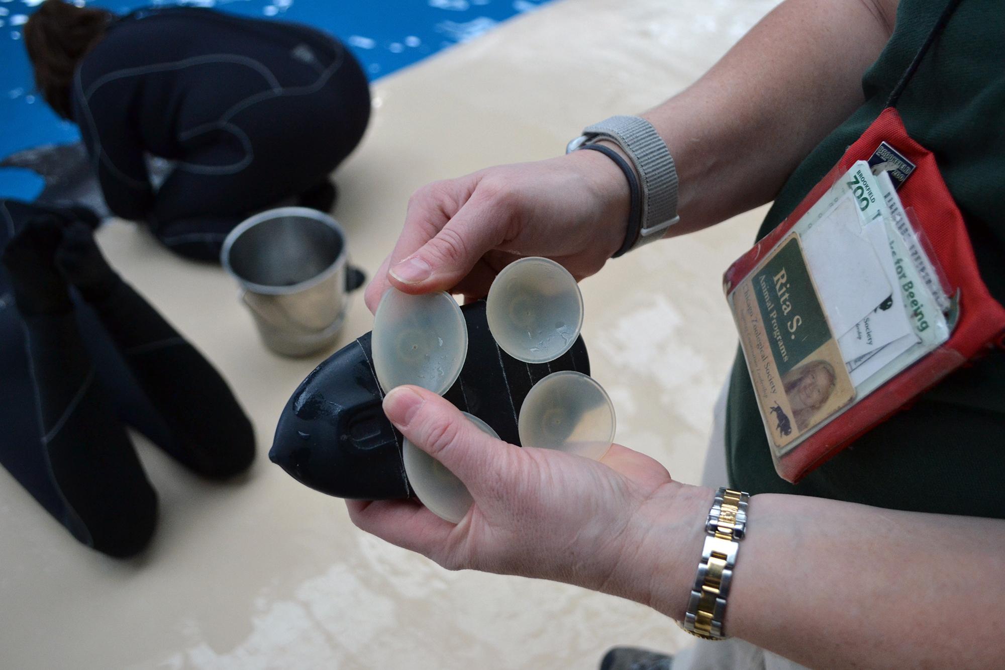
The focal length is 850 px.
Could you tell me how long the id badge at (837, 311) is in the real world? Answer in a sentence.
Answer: It's about 140 mm long.
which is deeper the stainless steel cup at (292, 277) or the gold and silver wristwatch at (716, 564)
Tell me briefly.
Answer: Looks like the stainless steel cup.
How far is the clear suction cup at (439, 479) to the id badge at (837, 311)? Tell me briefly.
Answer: Close to 199 mm.
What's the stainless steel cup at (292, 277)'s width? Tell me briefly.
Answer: Best guess: 139 mm.
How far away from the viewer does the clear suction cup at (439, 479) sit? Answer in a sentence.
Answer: The clear suction cup at (439, 479) sits about 418 mm away.
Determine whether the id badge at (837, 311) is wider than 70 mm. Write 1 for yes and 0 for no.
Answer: 1
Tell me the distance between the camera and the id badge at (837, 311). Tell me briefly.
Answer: Close to 345 mm.
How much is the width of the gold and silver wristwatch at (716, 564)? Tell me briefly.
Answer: Just about 12 mm.
